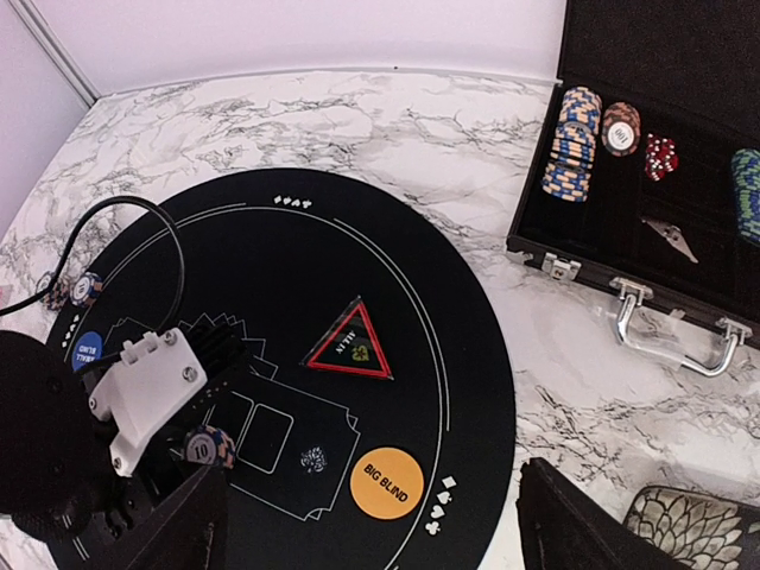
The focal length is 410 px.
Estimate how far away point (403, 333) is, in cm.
29.7
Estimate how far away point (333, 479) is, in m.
0.258
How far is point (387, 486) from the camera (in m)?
0.246
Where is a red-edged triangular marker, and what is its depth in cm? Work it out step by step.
Position in the image: (347, 349)
Endpoints: (306, 365), (376, 337)
Size in pixels = √((376 - 306)² + (365 - 337)²) = 75 px
True size ≈ 5.6 cm
Distance = focal length · true size / size in pixels = 410 · 5.6 / 75 = 30.6 cm
